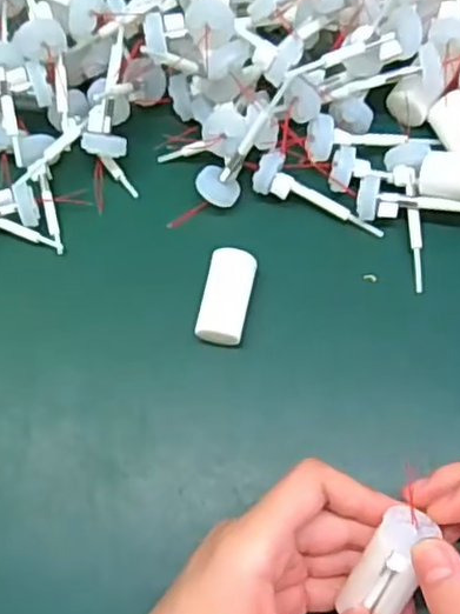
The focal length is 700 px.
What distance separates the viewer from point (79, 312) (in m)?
0.340

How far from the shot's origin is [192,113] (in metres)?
0.362

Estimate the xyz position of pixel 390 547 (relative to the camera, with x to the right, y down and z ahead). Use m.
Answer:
(0.057, 0.085, 0.238)

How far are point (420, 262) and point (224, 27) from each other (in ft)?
0.437

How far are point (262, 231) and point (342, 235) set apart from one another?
0.125 feet

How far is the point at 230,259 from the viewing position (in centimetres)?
32.8

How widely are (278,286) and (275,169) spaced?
0.178 feet

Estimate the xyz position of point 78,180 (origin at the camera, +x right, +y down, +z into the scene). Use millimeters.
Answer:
(-76, -61, 370)

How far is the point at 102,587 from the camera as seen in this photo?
11.49 inches

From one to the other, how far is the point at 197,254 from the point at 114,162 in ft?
0.205

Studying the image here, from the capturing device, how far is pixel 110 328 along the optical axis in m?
0.335

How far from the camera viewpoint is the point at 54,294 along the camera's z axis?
0.345 metres

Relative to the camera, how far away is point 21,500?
1.028 feet

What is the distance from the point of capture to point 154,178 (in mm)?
363

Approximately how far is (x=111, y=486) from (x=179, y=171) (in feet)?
0.521

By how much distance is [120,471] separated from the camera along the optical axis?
0.310 m

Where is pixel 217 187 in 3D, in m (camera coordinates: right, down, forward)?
(-0.006, -0.054, 0.348)

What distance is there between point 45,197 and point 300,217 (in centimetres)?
12.5
